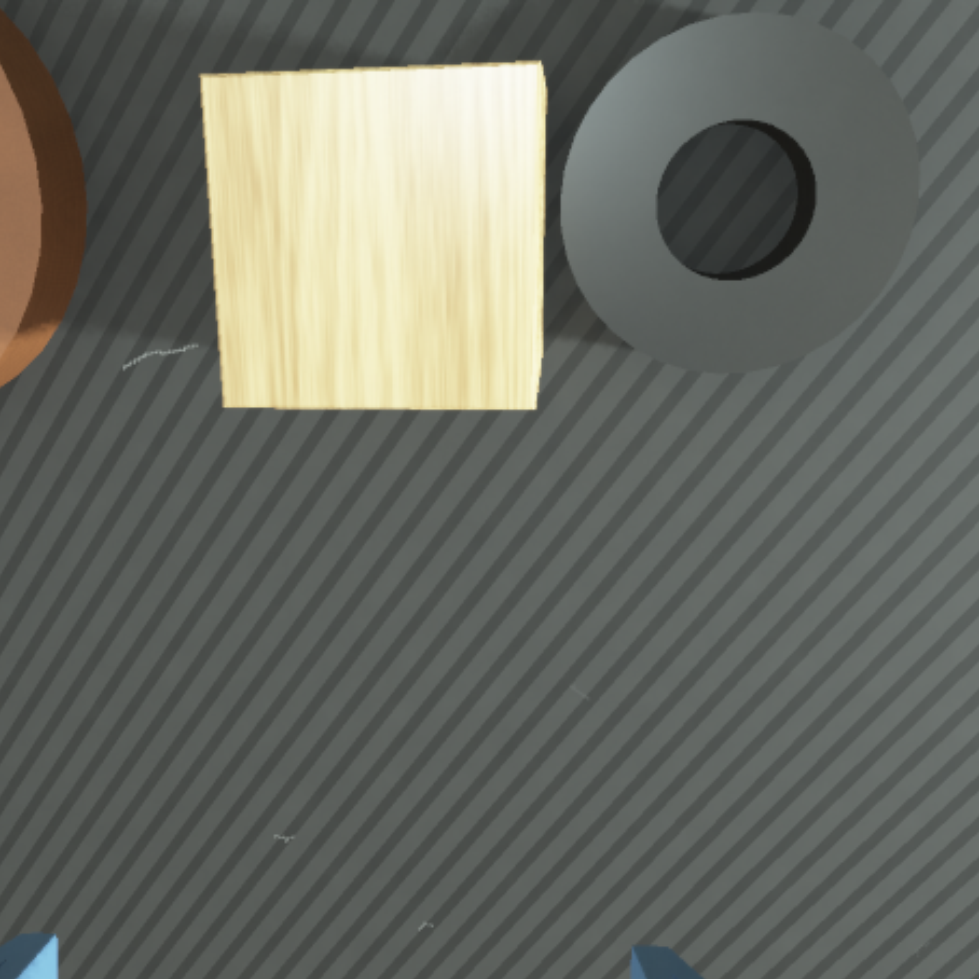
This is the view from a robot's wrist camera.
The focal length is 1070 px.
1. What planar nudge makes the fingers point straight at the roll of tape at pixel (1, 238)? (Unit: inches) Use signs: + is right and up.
(-3.4, 4.6)
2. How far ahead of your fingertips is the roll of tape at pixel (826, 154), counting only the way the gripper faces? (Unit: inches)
3.4
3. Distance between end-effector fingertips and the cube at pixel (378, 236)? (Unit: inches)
4.8
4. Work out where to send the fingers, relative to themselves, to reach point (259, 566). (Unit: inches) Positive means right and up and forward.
(-1.3, 1.5, 5.5)
